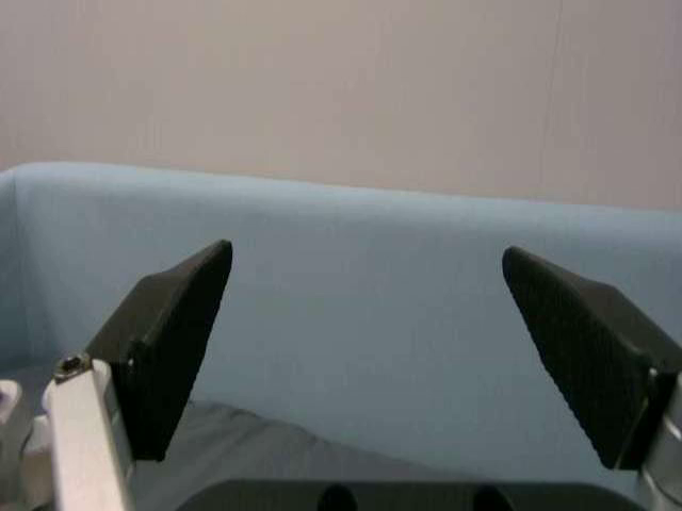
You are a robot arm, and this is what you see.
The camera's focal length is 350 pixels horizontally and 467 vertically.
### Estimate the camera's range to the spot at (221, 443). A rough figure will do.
61 centimeters

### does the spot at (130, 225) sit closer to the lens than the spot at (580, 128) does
Nope

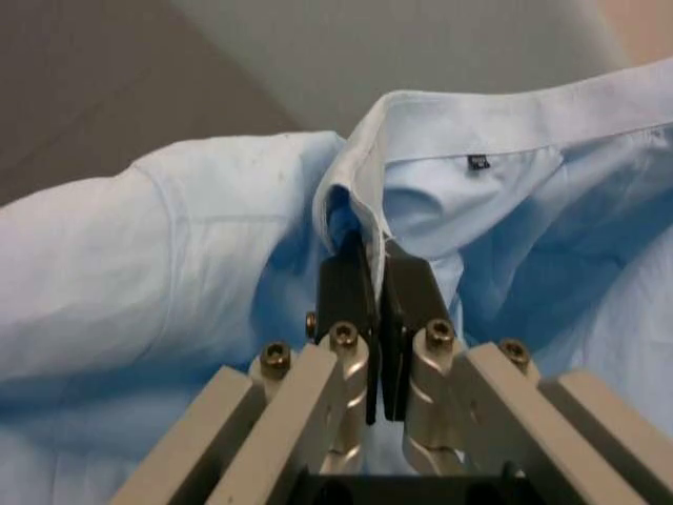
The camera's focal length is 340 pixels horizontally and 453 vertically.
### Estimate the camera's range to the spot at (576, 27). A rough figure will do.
50 centimeters

